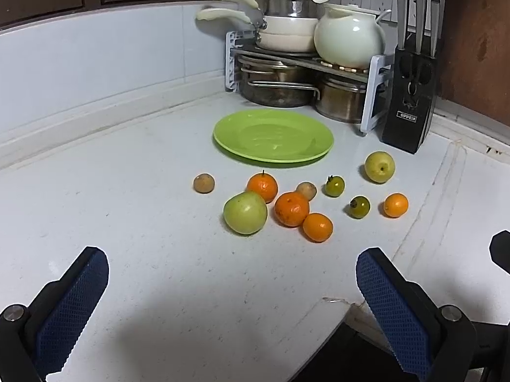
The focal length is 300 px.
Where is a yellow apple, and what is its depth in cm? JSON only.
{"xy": [380, 166], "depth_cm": 42.0}
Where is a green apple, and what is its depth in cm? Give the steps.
Pixel: (244, 212)
Opposite edges: (225, 224), (265, 204)
Apparent size = sqrt((265 - 225)^2 + (224 - 204)^2) = 45 px
Actual size ≈ 5.0 cm
Distance from the camera = focal length * actual size / apparent size = 300 * 5.0 / 45 = 33.3 cm
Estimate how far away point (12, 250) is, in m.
0.296
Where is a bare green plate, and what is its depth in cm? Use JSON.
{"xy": [274, 137], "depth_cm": 56.4}
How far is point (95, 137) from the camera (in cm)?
57.1
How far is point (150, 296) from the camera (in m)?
0.266
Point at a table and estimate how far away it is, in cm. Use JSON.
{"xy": [148, 321], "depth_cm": 24.2}
